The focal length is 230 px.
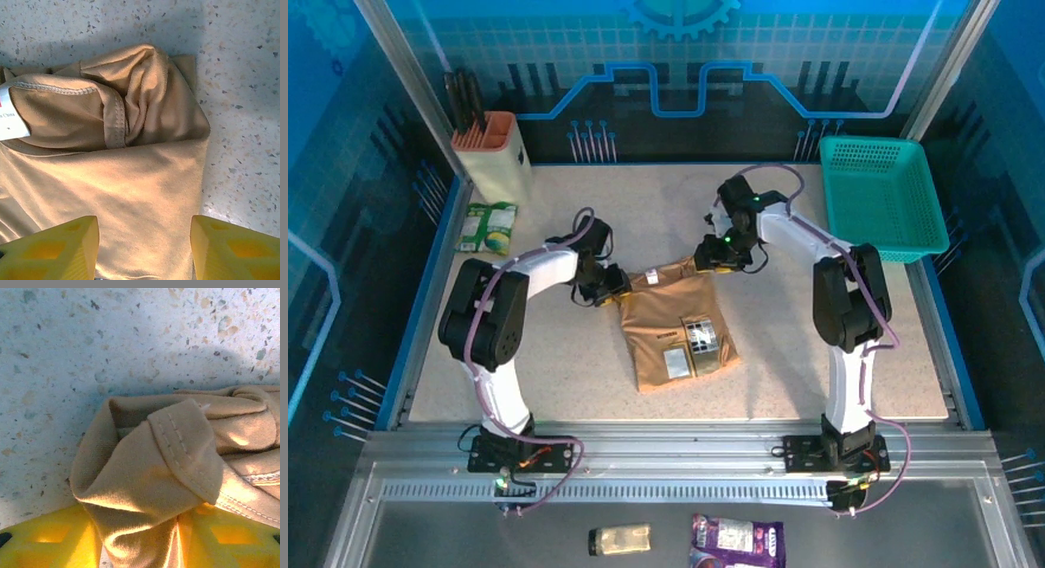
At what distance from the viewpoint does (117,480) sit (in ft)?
0.187

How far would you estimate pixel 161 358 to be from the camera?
0.254 ft

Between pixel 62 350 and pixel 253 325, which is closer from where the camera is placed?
pixel 62 350

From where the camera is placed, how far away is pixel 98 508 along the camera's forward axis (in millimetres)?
63

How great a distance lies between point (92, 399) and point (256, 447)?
0.192 feet

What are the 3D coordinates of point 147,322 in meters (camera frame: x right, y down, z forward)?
(0.002, -0.033, 0.071)

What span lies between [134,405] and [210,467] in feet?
0.096

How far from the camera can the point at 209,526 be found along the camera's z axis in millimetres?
68

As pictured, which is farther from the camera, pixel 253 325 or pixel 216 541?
pixel 253 325

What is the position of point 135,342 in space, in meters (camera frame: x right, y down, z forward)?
(-0.001, -0.027, 0.072)

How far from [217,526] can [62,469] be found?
2.13 inches

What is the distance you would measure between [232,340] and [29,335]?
0.070 metres

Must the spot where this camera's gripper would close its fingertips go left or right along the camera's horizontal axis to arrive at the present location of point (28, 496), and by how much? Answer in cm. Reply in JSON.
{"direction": "left", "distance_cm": 3.9}

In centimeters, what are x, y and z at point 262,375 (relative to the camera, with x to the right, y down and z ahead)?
(5.2, -2.2, 9.7)

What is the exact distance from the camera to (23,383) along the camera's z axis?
6.5 centimetres

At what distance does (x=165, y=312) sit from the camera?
0.237 feet

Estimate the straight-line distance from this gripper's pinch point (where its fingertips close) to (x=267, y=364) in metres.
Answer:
0.081

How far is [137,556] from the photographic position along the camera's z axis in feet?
0.241

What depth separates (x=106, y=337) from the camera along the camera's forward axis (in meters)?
0.069

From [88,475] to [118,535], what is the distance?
0.77 inches

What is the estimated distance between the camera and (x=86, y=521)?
0.069m

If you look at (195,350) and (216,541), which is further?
(195,350)

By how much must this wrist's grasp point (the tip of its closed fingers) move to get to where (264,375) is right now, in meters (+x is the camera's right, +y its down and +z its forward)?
(0.053, -0.057, 0.004)
